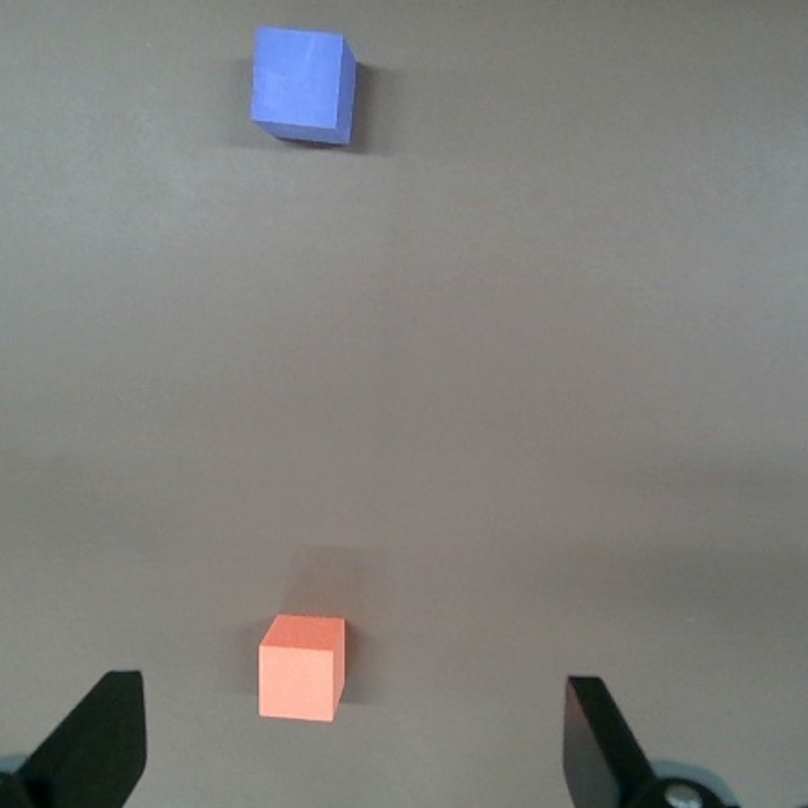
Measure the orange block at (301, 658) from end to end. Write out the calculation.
Actual size: about 8.2 cm
Edges: (297, 719), (305, 617)
Size in pixels = sqrt((305 - 297)^2 + (719 - 617)^2) = 102 px
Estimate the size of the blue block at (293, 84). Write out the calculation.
Actual size: about 6.9 cm
Edges: (253, 80), (353, 90)
Size in pixels = sqrt((353 - 253)^2 + (90 - 80)^2) = 100 px
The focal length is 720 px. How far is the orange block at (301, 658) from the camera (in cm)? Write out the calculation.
Distance = focal length * actual size / size in pixels = 720 * 8.2 / 102 = 57.9 cm
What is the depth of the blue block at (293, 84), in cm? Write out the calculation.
Distance = focal length * actual size / size in pixels = 720 * 6.9 / 100 = 49.7 cm
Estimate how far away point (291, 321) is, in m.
0.578
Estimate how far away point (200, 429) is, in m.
0.602
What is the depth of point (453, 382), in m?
0.579
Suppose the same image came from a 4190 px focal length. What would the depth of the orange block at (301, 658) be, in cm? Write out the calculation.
Distance = focal length * actual size / size in pixels = 4190 * 8.2 / 102 = 336.8 cm
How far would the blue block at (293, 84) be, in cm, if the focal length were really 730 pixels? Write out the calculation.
Distance = focal length * actual size / size in pixels = 730 * 6.9 / 100 = 50.4 cm
